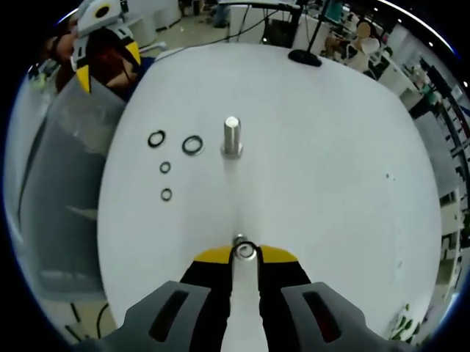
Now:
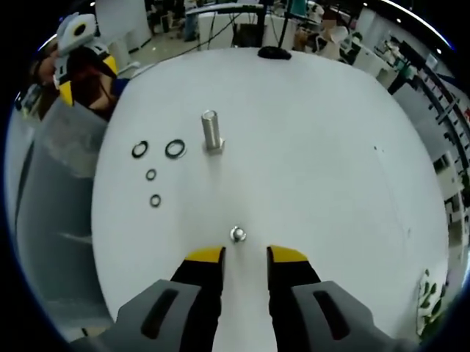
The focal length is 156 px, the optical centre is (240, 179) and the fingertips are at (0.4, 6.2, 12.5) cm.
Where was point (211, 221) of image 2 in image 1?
[219, 224]
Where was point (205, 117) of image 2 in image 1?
[228, 124]
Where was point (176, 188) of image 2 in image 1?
[189, 185]
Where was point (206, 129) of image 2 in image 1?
[227, 135]
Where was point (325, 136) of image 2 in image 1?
[342, 156]
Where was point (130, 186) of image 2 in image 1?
[142, 175]
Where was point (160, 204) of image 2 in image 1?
[171, 199]
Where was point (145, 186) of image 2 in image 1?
[158, 178]
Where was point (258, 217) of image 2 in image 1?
[266, 225]
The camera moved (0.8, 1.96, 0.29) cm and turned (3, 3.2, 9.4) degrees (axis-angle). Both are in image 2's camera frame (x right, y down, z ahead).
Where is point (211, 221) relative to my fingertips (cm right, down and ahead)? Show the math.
Match in image 1: (219, 224)
Lens distortion: small
With the camera's turn undone = (219, 224) rotated by (-3, -3.2, -9.4) degrees = (218, 237)
Parallax in y = 237 - 221 = 16 px
Pixels from centre = 237 - 179 = 58 px
Depth = (focal length * move down - pixels from centre * move ahead) / parallax = (156 * 1.96 - 58 * 0.29) / 16 = (305.76 - 16.82) / 16 = 288.94 / 16 = 18.1 cm
Right of the camera ~ -3.4 cm
Down from the camera ~ 5.1 cm
Offset = (right, down, depth) - fingertips = (-3.4, 5.1, 18.1) - (0.4, 6.2, 12.5) = (-3.8, -1.1, 5.6) cm
Would closing now pinch that exact spot? no
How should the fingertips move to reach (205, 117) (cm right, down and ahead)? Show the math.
Match in image 1: (228, 124)
Lens distortion: small
With the camera's turn undone = (228, 124) rotated by (-3, -3.2, -9.4) degrees = (211, 136)
Parallax in y = 136 - 117 = 19 px
Pixels from centre = 136 - 179 = -43 px
Depth = (focal length * move down - pixels from centre * move ahead) / parallax = (156 * 1.96 - (-43) * 0.29) / 19 = (305.76 - (-12.47)) / 19 = 318.23 / 19 = 16.7 cm
Right of the camera ~ -4.1 cm
Down from the camera ~ -7.1 cm
Offset = (right, down, depth) - fingertips = (-4.1, -7.1, 16.7) - (0.4, 6.2, 12.5) = (-4.5, -13.3, 4.2) cm
Would closing now pinch that exact spot? no
